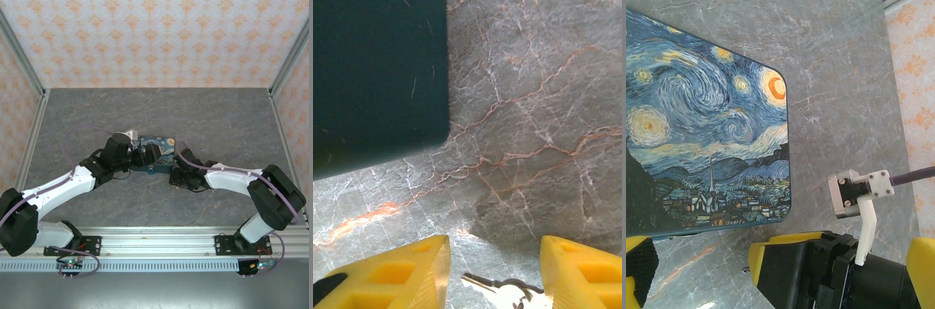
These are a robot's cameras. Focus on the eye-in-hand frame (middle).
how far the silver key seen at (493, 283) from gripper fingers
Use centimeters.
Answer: 2.1 centimeters
